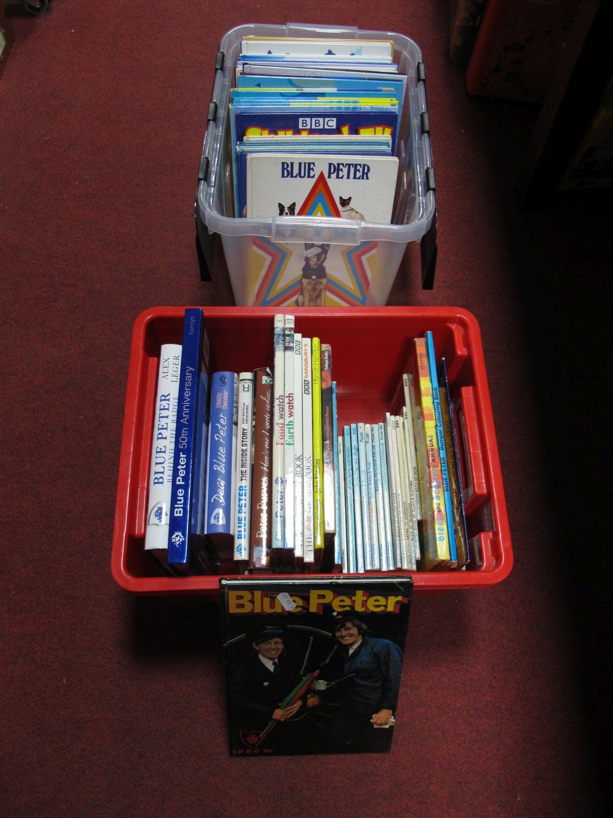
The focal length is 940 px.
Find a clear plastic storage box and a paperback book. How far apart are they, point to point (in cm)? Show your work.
Clear plastic storage box: at (288, 235), depth ≈ 113.9 cm
Paperback book: at (313, 663), depth ≈ 108.3 cm
Offset in the image plane ≈ 50.5 cm
Depth offset = 113.9 - 108.3 = 5.6 cm
Distance = √(offset in the image plane² + depth offset²) = √(50.5² + 5.6²) = 50.8 cm
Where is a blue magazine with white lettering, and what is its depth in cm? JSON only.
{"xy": [190, 452], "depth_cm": 104.1}
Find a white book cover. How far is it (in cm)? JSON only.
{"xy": [278, 432], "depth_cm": 108.0}
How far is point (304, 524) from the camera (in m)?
1.052
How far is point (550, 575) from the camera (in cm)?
127.4
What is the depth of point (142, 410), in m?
1.123
